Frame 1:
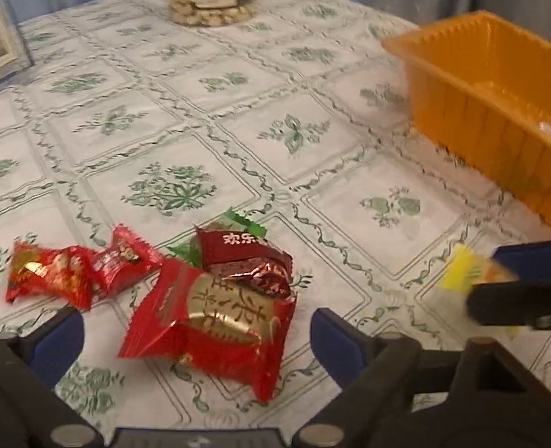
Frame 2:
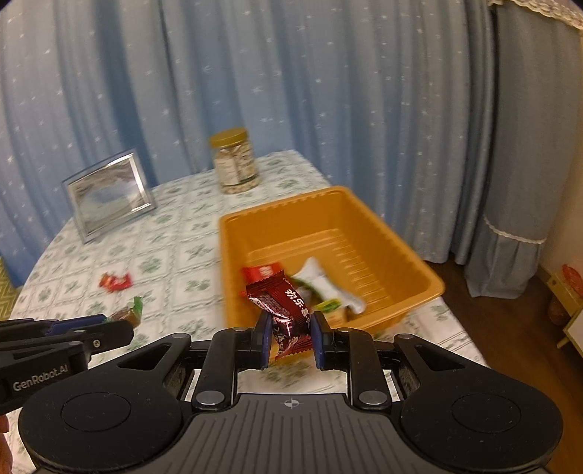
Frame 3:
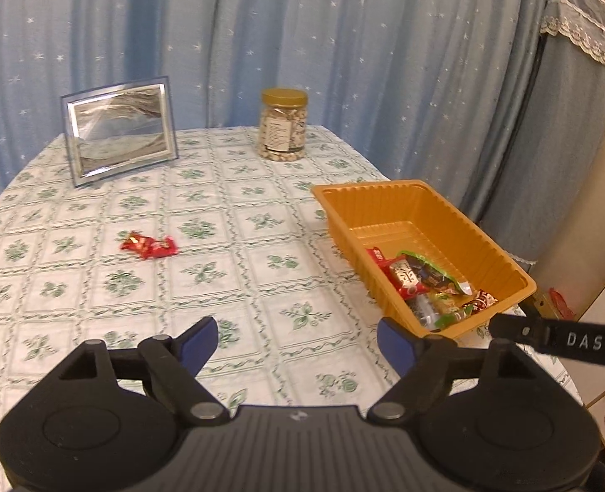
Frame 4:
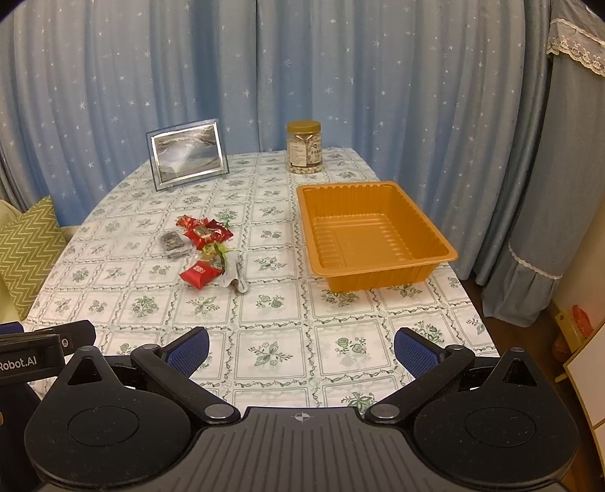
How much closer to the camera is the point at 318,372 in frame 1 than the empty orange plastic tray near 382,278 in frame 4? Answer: 21.5 cm
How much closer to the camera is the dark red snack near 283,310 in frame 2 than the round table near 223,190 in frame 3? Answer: 36.5 cm
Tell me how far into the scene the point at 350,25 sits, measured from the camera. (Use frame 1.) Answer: 44.7 cm
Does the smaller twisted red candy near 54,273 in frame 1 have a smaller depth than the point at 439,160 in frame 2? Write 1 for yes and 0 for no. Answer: 1
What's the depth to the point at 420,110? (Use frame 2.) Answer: 98.8 cm
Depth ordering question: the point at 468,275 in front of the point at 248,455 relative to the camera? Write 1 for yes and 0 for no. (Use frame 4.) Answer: 0
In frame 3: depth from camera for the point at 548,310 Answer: 109.2 cm
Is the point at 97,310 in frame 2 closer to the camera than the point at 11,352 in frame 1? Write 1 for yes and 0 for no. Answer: 0
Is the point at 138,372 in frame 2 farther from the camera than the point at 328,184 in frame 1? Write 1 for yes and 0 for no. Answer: 0
